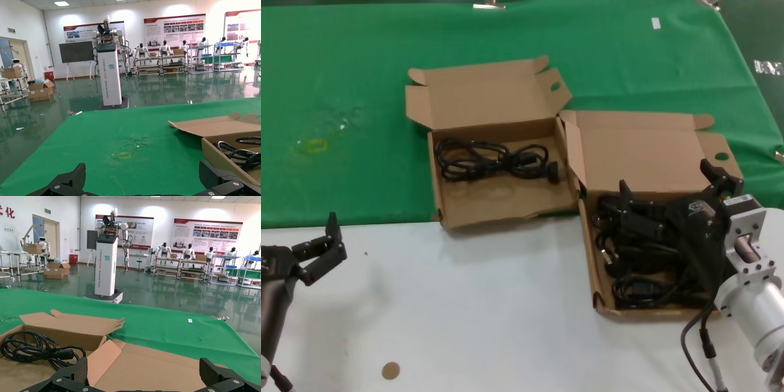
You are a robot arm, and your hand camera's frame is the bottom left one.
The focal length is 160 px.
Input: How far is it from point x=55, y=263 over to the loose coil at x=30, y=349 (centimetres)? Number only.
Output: 514.3
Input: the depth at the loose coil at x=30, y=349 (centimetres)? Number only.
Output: 37.6
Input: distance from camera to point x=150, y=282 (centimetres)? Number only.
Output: 504.3
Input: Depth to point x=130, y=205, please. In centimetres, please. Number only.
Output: 633.6
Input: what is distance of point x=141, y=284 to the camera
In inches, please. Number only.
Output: 188.6
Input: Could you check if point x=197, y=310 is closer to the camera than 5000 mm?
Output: yes
